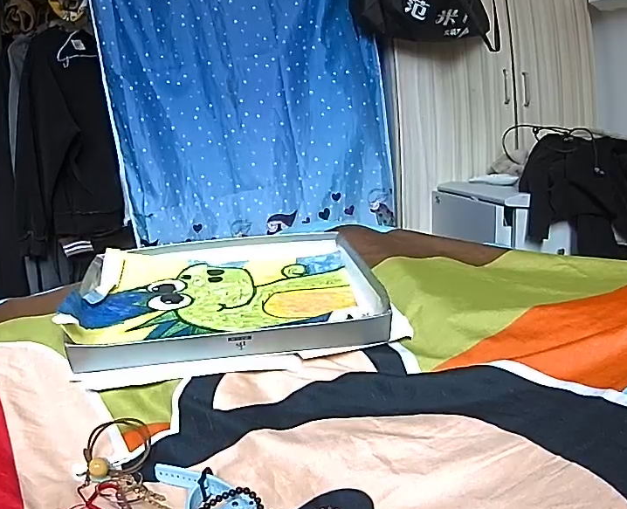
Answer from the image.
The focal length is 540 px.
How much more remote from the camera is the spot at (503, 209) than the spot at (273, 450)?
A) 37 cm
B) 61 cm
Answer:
B) 61 cm
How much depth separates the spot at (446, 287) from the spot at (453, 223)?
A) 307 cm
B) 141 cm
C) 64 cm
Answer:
C) 64 cm
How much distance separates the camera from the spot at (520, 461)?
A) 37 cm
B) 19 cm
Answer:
A) 37 cm
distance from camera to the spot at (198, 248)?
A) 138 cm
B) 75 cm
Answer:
B) 75 cm
